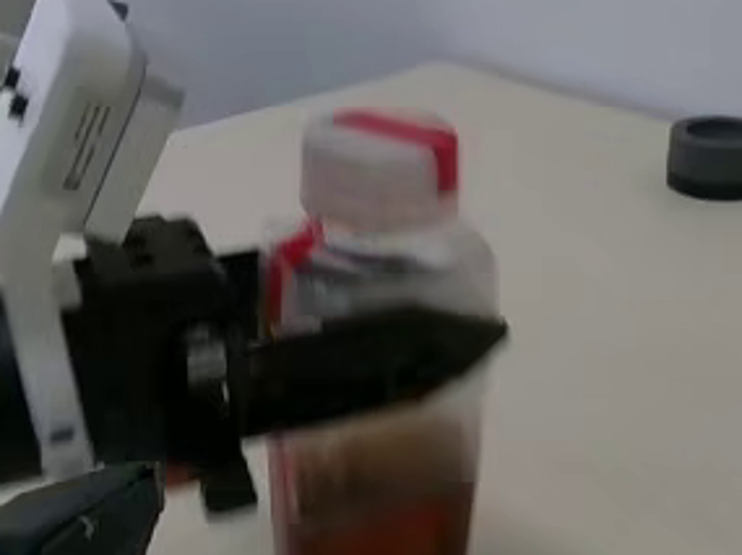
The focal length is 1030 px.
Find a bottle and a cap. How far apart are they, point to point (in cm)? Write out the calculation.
Bottle: pixel (373, 491), depth: about 26.0 cm
Cap: pixel (378, 170), depth: about 23.0 cm
Difference in the image plane: about 7.4 cm
Depth difference = 26.0 - 23.0 = 3.0 cm
Straight-line distance = sqrt(difference in the image plane^2 + depth difference^2) = sqrt(7.4^2 + 3.0^2) = 8.0 cm
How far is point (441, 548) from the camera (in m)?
0.282
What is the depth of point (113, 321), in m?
0.219
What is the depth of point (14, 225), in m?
0.198
